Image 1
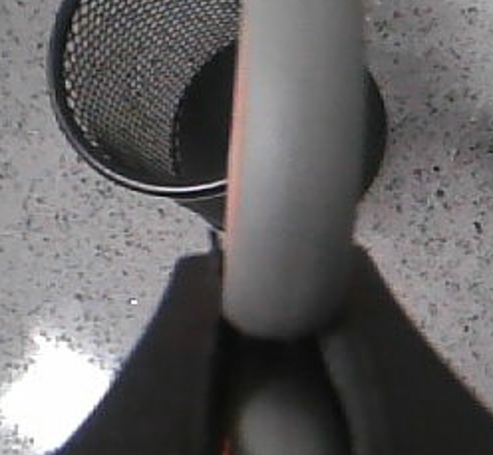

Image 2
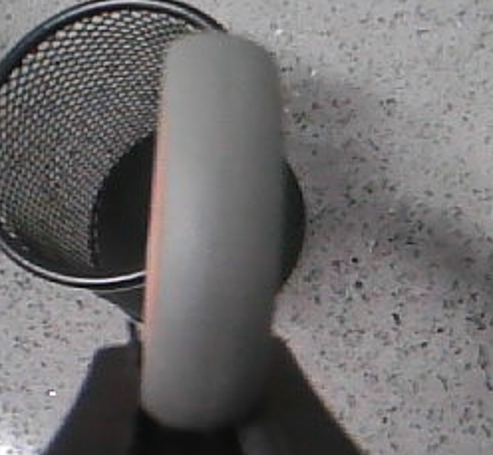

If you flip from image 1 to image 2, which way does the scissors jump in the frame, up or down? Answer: down
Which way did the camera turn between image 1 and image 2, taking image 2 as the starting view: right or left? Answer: left
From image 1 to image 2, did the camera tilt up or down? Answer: up
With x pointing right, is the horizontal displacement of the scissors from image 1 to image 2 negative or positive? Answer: negative
